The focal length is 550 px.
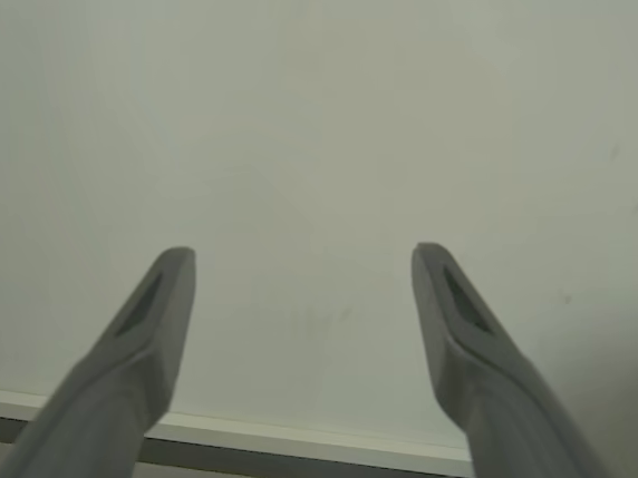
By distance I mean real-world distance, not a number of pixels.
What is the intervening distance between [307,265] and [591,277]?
0.715 ft

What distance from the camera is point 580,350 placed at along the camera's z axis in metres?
0.439

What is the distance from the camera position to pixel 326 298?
0.452 m

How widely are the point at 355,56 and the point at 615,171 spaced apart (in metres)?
0.197

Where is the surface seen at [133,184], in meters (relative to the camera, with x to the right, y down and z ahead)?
(-0.146, -0.043, 0.433)

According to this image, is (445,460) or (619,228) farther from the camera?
(445,460)

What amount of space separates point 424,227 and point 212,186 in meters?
0.165

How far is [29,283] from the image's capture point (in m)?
0.486

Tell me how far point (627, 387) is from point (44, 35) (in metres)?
0.528

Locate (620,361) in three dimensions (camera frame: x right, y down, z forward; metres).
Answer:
(0.244, 0.099, 0.439)

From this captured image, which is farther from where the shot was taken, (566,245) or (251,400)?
(251,400)

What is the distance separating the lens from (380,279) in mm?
438

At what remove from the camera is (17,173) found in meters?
0.442

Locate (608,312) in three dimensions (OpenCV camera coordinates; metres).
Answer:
(0.225, 0.057, 0.423)

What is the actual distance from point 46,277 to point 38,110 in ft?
0.485

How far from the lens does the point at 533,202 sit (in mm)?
396

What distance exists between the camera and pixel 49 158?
433 mm

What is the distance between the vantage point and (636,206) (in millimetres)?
387

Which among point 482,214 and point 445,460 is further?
point 445,460

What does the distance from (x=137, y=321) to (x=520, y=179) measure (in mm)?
343

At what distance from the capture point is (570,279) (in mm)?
416
